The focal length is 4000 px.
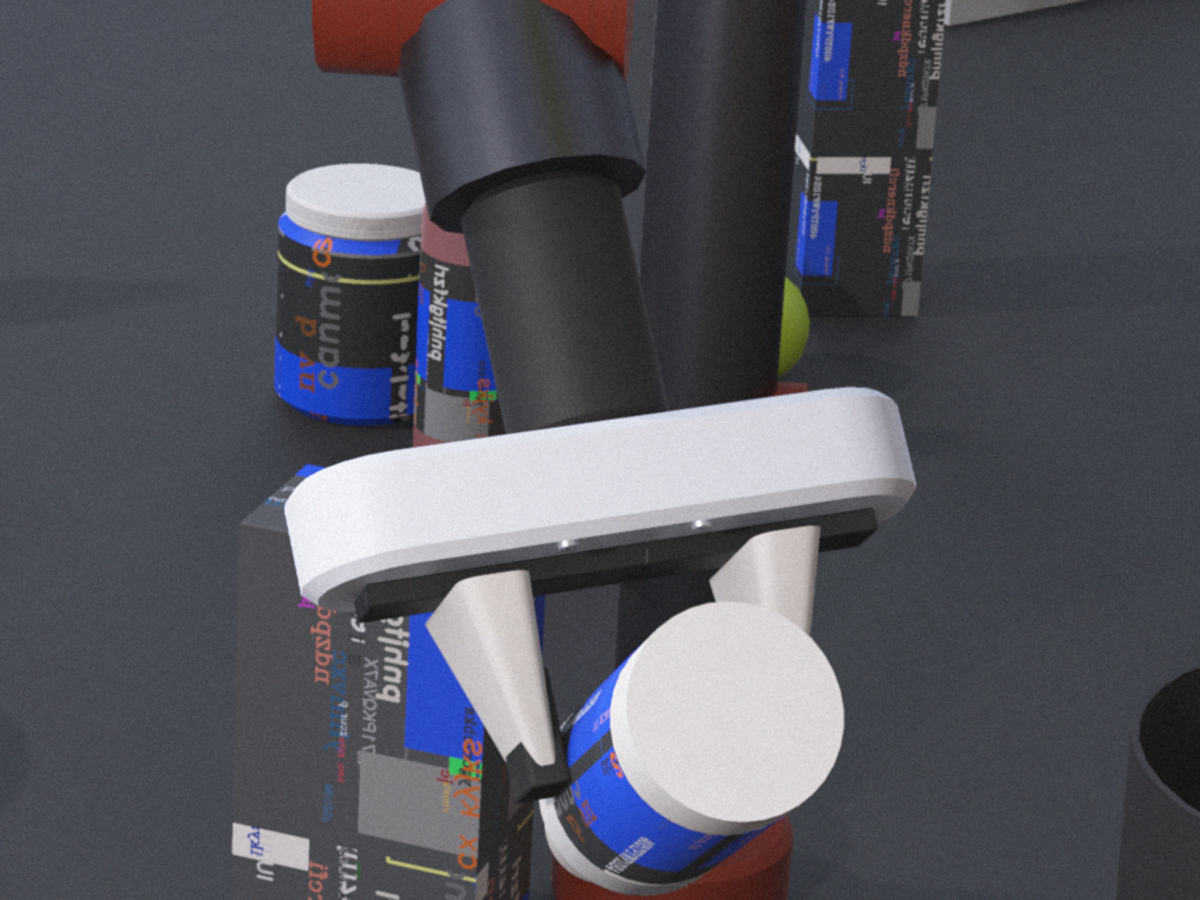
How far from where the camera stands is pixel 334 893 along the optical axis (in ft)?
5.004

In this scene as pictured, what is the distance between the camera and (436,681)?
1.477m

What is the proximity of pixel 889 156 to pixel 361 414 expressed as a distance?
353mm

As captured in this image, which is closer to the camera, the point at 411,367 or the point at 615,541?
the point at 615,541

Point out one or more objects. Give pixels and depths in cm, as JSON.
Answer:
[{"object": "jar", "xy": [349, 293], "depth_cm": 200.2}]

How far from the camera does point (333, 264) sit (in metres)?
1.998

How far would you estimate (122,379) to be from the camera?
2076 mm

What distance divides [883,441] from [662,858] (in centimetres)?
12.0

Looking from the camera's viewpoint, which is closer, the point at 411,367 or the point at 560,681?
the point at 560,681

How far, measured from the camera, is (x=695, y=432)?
0.967 meters

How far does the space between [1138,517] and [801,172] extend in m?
0.332

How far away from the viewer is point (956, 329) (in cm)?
221.3

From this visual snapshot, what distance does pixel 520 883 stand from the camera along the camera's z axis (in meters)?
1.557

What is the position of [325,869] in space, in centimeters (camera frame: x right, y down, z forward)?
(-10.5, 16.0, 152.3)

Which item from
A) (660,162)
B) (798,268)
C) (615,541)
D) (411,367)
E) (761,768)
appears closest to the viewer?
(761,768)

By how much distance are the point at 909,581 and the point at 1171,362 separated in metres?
0.352

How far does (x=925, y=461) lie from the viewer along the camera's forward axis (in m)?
2.032

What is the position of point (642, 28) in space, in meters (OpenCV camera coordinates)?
(0.029, -0.287, 2.723)
